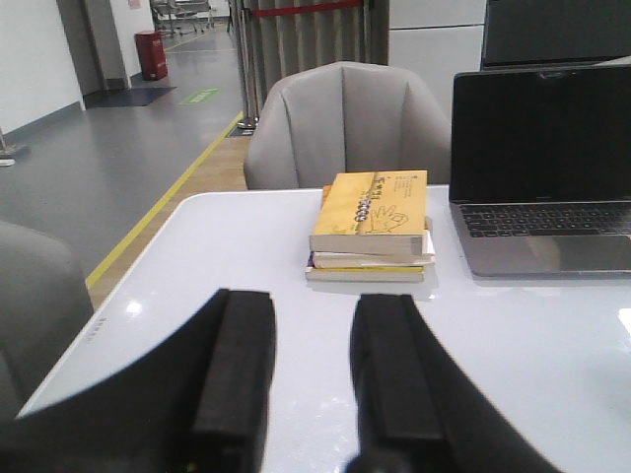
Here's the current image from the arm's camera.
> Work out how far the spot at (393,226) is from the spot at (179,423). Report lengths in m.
approx 0.563 meters
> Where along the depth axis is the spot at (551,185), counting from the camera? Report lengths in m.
Roughly 0.773 meters.
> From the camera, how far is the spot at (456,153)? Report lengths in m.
About 0.771 meters from the camera.
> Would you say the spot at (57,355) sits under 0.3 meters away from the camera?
No
